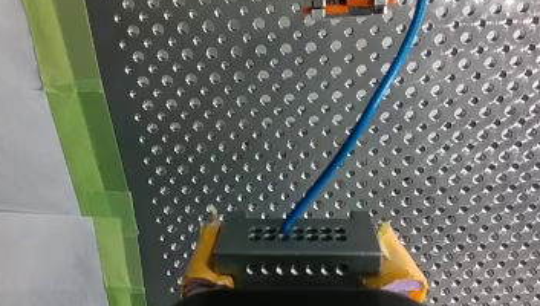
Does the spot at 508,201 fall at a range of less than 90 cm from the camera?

yep

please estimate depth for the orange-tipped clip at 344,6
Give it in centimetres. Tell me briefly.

Somewhere near 20.2 cm.

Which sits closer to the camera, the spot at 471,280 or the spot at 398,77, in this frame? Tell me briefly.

That would be the spot at 398,77.

